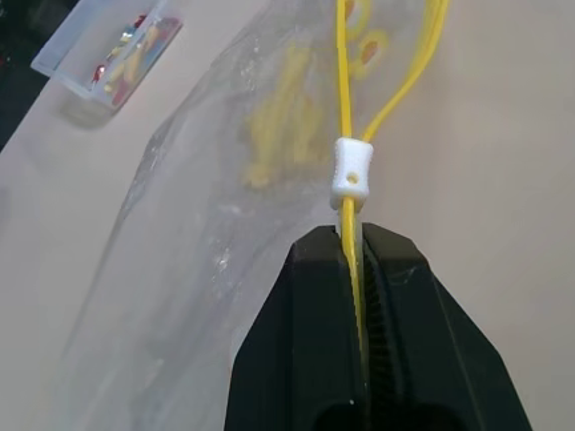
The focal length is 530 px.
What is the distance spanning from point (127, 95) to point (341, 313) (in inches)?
13.90

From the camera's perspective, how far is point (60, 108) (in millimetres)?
465

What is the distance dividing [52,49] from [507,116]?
399 mm

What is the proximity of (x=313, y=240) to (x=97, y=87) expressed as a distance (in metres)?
0.34

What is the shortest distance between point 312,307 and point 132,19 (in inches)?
16.81

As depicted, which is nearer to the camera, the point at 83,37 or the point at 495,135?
the point at 495,135

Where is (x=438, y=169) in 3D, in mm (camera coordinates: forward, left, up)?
(170, -49, 15)

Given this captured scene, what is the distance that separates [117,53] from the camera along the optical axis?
42.3cm

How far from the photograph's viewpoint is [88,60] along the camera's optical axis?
446 millimetres

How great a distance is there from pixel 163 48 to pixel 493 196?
303mm

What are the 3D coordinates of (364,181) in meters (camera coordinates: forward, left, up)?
(0.094, -0.014, 0.006)

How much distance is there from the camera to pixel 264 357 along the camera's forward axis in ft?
0.22

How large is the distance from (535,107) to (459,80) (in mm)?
32

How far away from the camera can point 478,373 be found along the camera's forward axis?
0.06 meters

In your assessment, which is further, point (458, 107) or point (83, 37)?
point (83, 37)

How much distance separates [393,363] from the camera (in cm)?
6.4

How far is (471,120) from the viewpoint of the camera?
0.17 metres

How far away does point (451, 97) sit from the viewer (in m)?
0.18

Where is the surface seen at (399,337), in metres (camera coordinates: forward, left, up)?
(0.066, -0.014, -0.015)

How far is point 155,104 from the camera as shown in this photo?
0.34m
